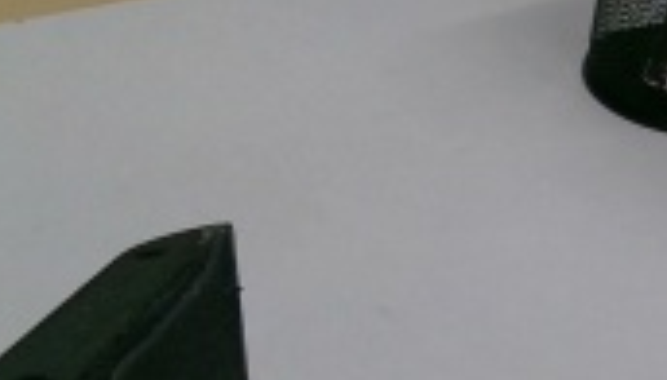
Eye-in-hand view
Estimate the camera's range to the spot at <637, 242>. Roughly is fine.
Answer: About 27cm
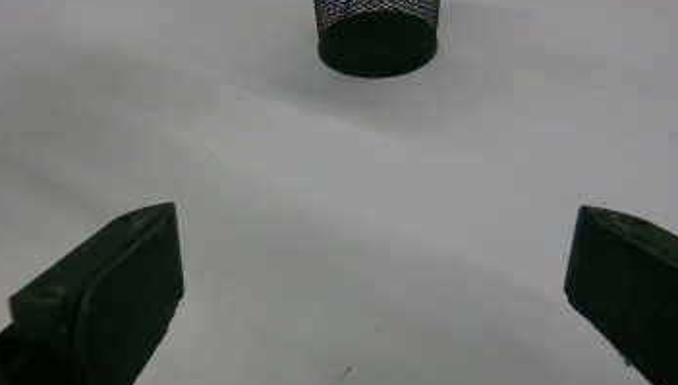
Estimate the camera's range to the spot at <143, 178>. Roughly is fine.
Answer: About 22cm
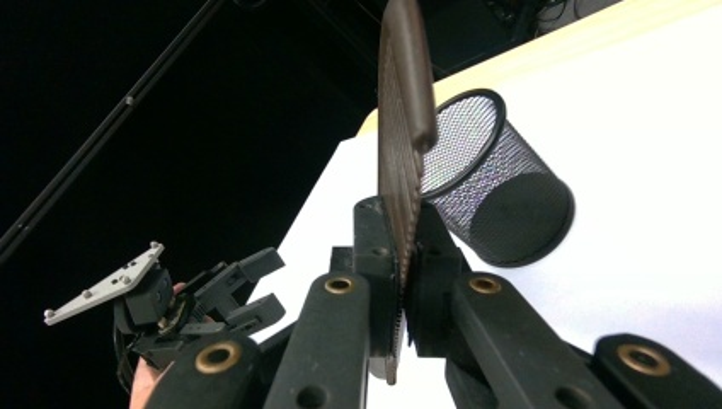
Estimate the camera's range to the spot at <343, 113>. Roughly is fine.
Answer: About 156cm
